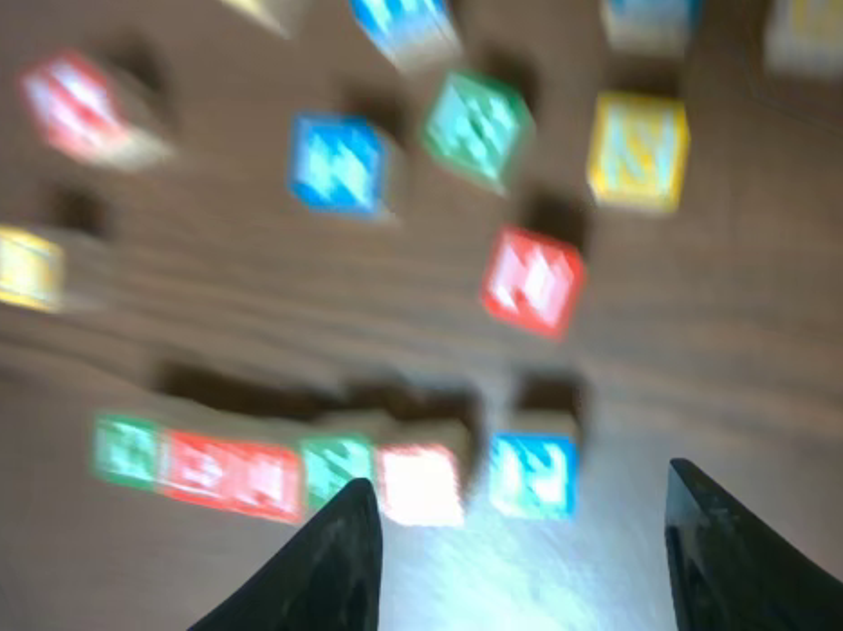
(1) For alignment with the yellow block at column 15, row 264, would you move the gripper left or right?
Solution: Left, that's it.
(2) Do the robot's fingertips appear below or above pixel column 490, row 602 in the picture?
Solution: In the picture, the robot's fingertips are above pixel column 490, row 602.
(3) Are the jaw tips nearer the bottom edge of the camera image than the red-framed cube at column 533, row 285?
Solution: Yes.
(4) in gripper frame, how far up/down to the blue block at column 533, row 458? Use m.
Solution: Move the gripper 0.072m down.
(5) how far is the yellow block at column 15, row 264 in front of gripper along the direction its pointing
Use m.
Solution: Still 0.155m.
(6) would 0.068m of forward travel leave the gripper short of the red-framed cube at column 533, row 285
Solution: yes
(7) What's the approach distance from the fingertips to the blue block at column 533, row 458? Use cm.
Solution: The blue block at column 533, row 458 is 10.2cm ahead.
